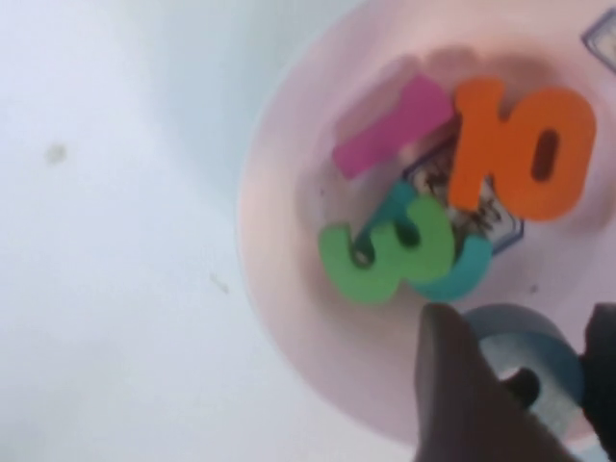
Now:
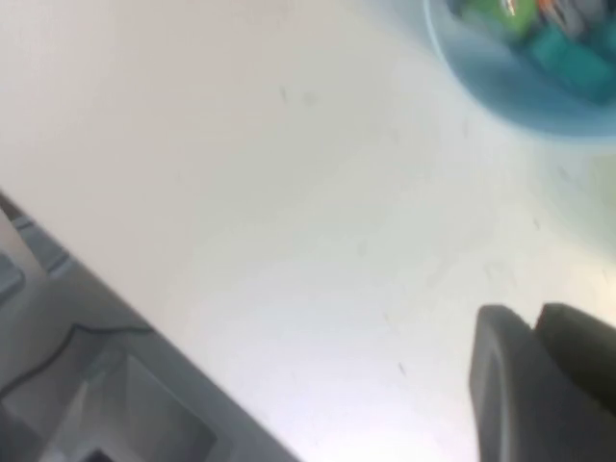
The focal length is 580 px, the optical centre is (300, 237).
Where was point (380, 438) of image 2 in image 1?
out of view
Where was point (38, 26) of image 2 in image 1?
out of view
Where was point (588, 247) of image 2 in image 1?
out of view
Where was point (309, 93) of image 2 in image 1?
out of view
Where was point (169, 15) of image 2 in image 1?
out of view
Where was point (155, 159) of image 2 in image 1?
out of view
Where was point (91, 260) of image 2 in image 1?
out of view
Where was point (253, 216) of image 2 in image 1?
out of view
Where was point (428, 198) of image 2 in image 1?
out of view
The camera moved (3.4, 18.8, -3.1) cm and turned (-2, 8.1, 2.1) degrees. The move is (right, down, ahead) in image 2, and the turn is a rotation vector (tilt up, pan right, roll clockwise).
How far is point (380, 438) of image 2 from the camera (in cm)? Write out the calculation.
In image 1: out of view, so can't triangulate
Depth by eye ≈ 28.9 cm
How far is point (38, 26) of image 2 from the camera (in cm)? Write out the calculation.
In image 1: out of view, so can't triangulate
Depth by eye ≈ 25.9 cm
